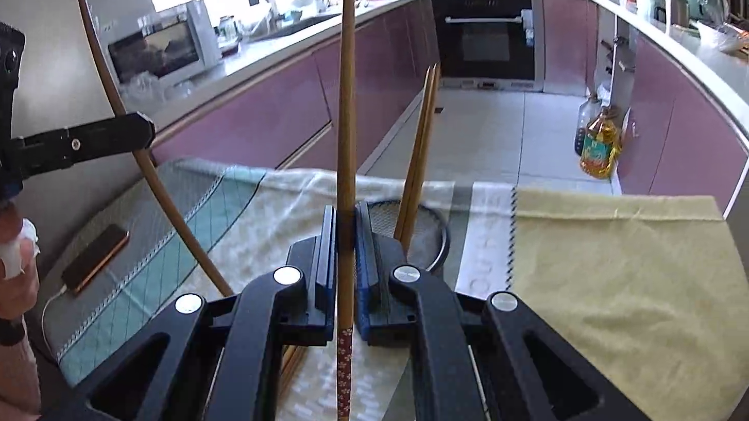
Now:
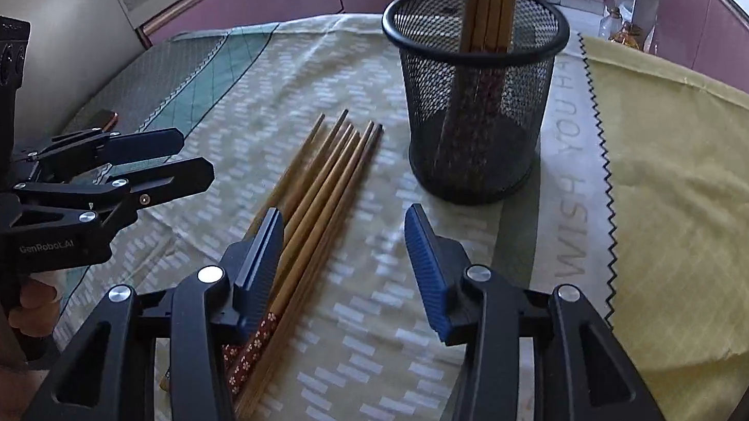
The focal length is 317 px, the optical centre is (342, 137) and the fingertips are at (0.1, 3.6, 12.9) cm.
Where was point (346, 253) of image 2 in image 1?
[304, 373]
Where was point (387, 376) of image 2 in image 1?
out of view
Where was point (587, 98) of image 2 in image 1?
[505, 255]
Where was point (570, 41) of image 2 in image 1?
[502, 200]
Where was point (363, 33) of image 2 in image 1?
[330, 195]
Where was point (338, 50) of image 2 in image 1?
[310, 209]
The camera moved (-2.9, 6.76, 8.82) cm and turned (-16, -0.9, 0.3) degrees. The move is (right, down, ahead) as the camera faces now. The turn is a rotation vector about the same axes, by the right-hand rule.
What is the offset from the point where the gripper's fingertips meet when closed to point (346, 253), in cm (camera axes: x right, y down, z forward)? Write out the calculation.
Match in image 1: (304, 373)
Lens distortion: too large to triangulate
Estimated depth ~ 16.3 cm
Right of the camera ~ 0.2 cm
Down from the camera ~ 6.3 cm
From the fingertips = (right, down, depth) - fingertips = (0.2, 6.3, 16.3) - (0.1, 3.6, 12.9) = (0.1, 2.7, 3.4) cm
Between the fingers? no
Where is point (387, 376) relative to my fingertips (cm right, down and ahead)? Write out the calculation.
Match in image 1: out of view, so can't triangulate
Estimated depth ~ 11.1 cm
Right of the camera ~ 2.0 cm
Down from the camera ~ 10.7 cm
From the fingertips = (right, down, depth) - fingertips = (2.0, 10.7, 11.1) - (0.1, 3.6, 12.9) = (1.9, 7.1, -1.8) cm
Between the fingers? no
